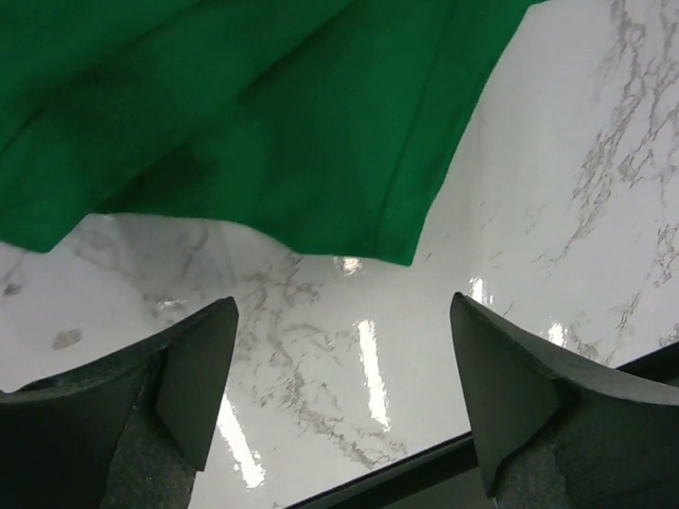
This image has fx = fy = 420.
1. From the camera's viewpoint, is the surface at 67,353 closer in than the surface at 179,22?
No.
2. From the camera's viewpoint, is the surface at 22,299 closer in than the surface at 463,168?
Yes.
3. From the camera's viewpoint, is the surface at 67,152 closer in than the surface at 268,202?
Yes.
4. how far is the surface at 67,152 from the surface at 268,202 in real life
roughly 6.1 cm
5. What depth would a depth sensor at the camera report for the surface at 344,48?
The camera is 13.0 cm from the surface at 344,48.
6. How far apart are the surface at 344,48 and the surface at 463,168 in real space, point to point?
approx 6.7 cm
